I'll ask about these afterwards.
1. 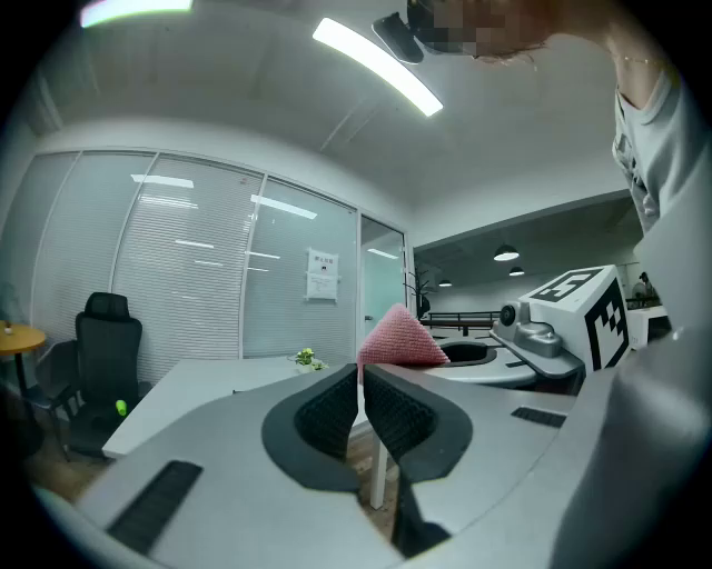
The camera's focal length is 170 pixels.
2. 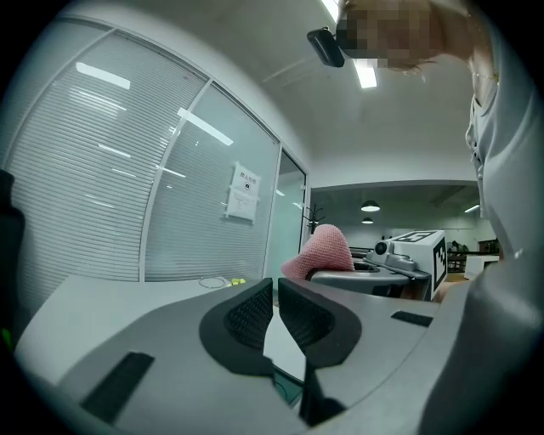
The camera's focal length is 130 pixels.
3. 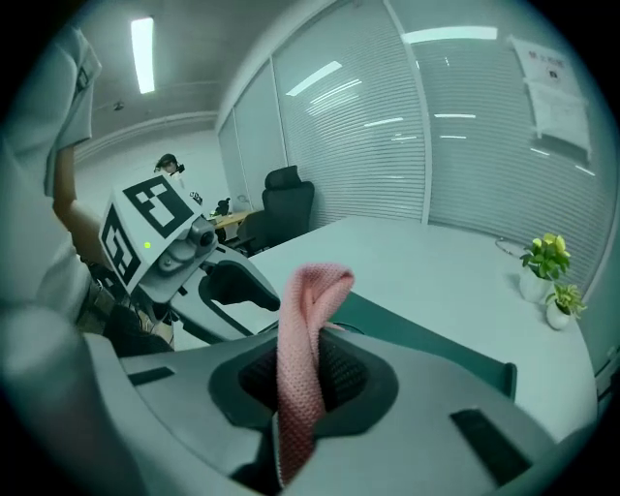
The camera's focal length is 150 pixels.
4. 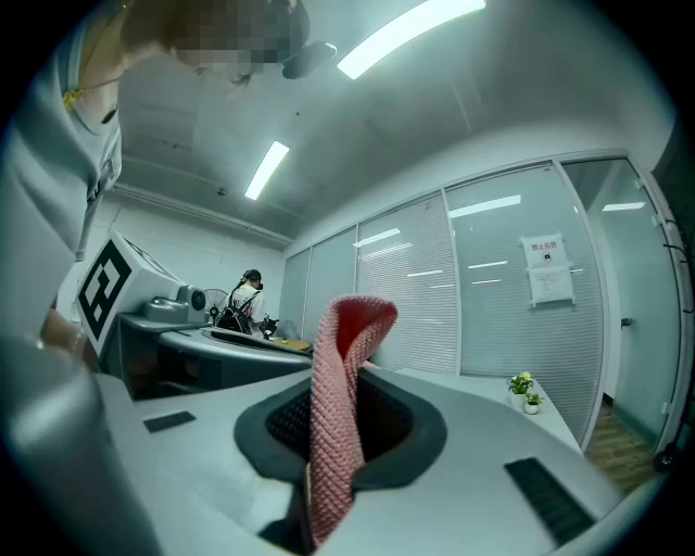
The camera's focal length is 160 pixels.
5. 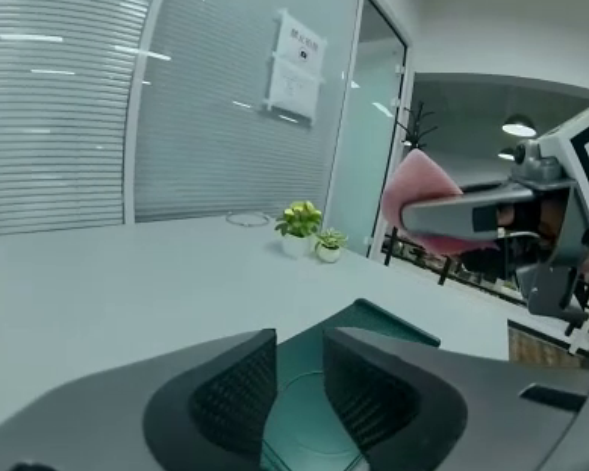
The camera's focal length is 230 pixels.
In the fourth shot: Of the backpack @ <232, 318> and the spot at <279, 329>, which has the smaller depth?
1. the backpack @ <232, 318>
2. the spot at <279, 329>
1
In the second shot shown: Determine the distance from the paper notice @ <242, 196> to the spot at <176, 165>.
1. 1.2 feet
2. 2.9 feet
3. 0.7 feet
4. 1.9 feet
4
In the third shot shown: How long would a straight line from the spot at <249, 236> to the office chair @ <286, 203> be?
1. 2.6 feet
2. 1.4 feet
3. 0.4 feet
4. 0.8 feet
2
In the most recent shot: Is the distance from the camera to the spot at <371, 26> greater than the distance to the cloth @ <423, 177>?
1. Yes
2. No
1
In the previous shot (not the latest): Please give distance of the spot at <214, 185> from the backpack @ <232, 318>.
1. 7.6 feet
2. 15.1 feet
1
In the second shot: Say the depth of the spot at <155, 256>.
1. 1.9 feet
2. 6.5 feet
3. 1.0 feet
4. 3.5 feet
1
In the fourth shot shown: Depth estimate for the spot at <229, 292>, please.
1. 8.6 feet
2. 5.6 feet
1
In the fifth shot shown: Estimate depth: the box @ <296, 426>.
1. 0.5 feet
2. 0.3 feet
1
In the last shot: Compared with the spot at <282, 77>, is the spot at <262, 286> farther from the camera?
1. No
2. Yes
1
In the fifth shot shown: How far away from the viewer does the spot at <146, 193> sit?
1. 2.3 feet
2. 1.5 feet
1
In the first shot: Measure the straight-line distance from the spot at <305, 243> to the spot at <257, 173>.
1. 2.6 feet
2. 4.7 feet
1
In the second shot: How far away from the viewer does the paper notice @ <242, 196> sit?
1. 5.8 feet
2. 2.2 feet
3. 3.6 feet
3
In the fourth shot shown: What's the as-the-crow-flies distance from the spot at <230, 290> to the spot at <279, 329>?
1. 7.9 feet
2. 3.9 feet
2
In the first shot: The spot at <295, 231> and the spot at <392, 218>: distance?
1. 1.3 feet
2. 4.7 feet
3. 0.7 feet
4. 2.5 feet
2
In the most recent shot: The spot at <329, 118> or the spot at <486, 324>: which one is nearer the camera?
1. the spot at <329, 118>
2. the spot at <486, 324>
2
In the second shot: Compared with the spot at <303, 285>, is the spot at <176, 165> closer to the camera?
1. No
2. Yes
1
